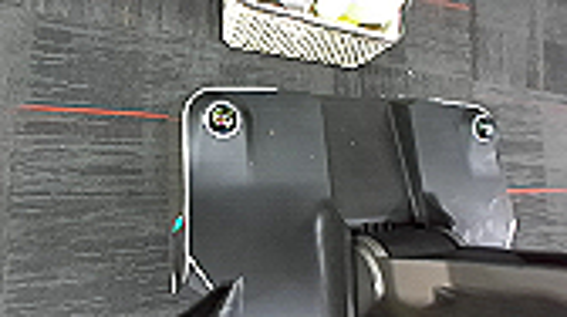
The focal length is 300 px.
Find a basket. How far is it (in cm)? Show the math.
Position in the image: (275, 32)
Edge pixels: (225, 27), (396, 42)
Span in the image = √((396 − 225)² + (42 − 27)²) = 172 px
True span ≈ 39.6 cm
Distance = focal length × true span ÷ span in the image = 300 × 39.6 ÷ 172 = 69.1 cm
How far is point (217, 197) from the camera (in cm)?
43.1
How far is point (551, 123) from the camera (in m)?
1.160
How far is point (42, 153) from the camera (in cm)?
59.8
